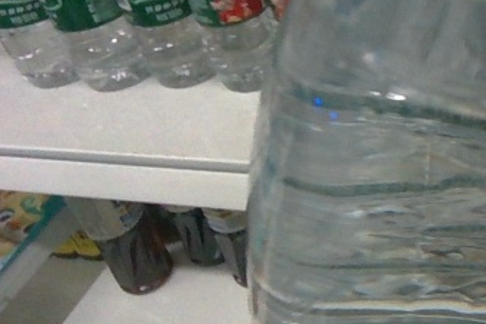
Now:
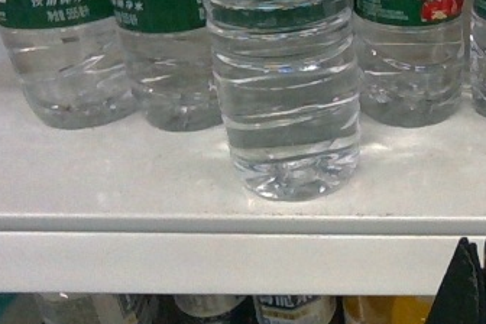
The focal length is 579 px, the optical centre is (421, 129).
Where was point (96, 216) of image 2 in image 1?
[32, 147]
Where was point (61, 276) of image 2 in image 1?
[19, 181]
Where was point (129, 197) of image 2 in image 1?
[54, 136]
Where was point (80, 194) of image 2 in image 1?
[30, 133]
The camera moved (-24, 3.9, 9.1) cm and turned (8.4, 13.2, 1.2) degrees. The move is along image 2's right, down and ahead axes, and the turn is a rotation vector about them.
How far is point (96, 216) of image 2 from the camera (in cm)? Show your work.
Same point in image 1: (32, 147)
Lens distortion: small
Corrected for the turn = (32, 147) rotated by (-8.4, -13.2, -1.2) degrees = (-211, 259)
Parallax in x = -211 - 96 = -307 px
Pixels from centre = -211 - 421 = -632 px
Depth = (focal length * move right - pixels from centre * move ahead) / parallax = (579 * (-24) - (-632) * 9.1) / (-307) = (-13896 - (-5751.2)) / (-307) = -8144.8 / (-307) = 26.5 cm
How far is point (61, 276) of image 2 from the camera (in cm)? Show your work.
Same point in image 1: (19, 181)
Lens distortion: small
Corrected for the turn = (19, 181) rotated by (-8.4, -13.2, -1.2) degrees = (-237, 304)
Parallax in x = -237 - 61 = -298 px
Pixels from centre = -237 - 421 = -658 px
Depth = (focal length * move right - pixels from centre * move ahead) / parallax = (579 * (-24) - (-658) * 9.1) / (-298) = (-13896 - (-5987.8)) / (-298) = -7908.2 / (-298) = 26.5 cm
